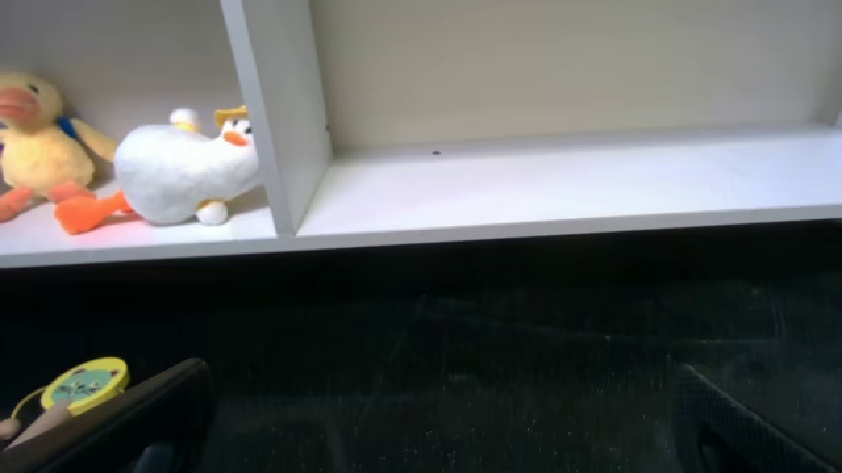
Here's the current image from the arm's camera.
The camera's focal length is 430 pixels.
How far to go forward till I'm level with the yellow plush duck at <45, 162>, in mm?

Approx. 283 mm

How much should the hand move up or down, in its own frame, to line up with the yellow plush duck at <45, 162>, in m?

Down: 0.043 m

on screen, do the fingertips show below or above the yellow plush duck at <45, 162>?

Below

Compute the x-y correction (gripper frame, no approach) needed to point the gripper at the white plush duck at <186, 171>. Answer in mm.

Left: 171 mm; down: 28 mm

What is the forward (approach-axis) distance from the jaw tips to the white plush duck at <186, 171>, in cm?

Approx. 21.8 cm

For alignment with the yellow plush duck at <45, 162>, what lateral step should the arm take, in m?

Left: 0.332 m

